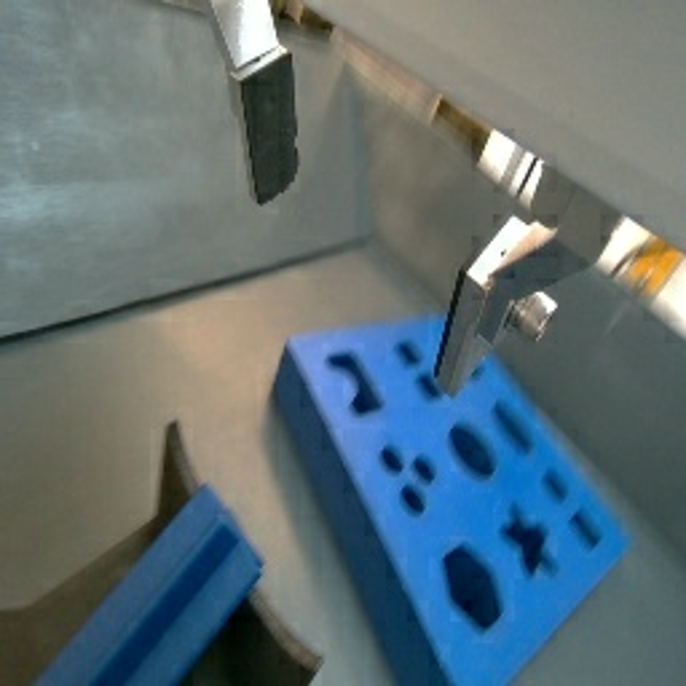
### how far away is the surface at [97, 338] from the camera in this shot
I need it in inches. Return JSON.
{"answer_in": 13.2}

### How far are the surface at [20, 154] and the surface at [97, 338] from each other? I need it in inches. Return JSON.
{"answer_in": 4.6}

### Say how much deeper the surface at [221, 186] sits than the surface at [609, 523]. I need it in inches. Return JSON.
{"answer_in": 3.1}

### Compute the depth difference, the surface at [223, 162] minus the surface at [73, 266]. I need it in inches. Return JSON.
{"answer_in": 4.3}

